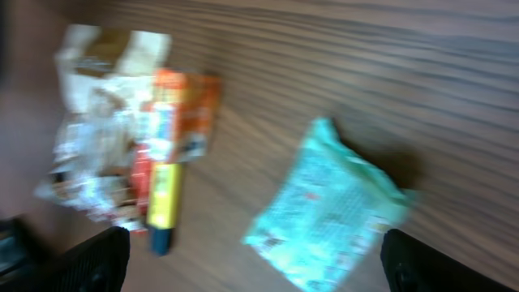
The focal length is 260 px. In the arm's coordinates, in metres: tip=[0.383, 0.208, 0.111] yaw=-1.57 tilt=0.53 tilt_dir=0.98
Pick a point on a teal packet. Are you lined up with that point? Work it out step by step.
Teal packet: at (339, 203)
Spot straight below the gripper: (318, 179)
Offset right in the image ≈ 0.015 m
Offset up in the image ≈ -0.014 m
Image right, in the arm's axes = (cos(yaw), sin(yaw)) = (cos(-1.57), sin(-1.57)) = (0.001, -1.000)
Image up, in the arm's axes = (-sin(yaw), cos(yaw)) = (1.000, 0.001)
Move = offset right * image right + offset up * image up = 0.015 * (0.001, -1.000) + (-0.014) * (1.000, 0.001) = (-0.014, -0.015) m
Goal = tip + move = (0.383, 0.208) + (-0.014, -0.015) = (0.369, 0.193) m
Distance to move = sqrt((-0.014)^2 + (-0.015)^2) = 0.021 m
Lined up (within 0.02 m)? 0.021 >= 0.02, so no
